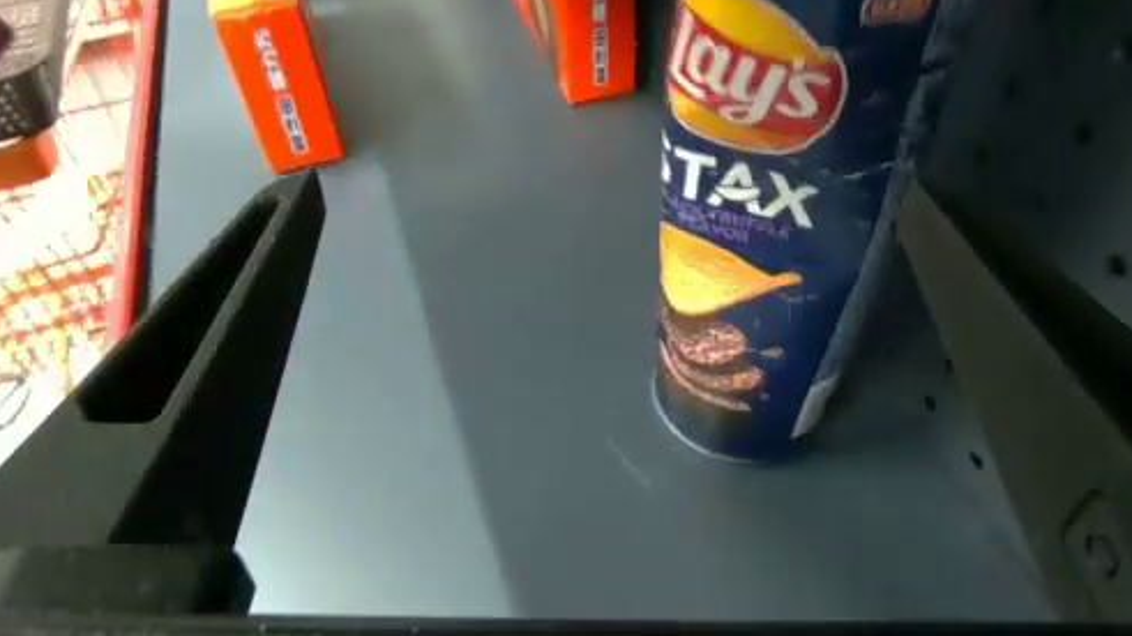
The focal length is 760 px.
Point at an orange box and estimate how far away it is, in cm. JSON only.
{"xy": [257, 5], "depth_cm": 36.1}
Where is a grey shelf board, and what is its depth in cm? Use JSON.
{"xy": [483, 487], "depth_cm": 29.7}
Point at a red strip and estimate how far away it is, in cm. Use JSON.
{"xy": [130, 293], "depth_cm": 36.9}
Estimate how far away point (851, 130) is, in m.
0.19
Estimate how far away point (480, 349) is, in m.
0.34
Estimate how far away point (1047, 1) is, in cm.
20.8
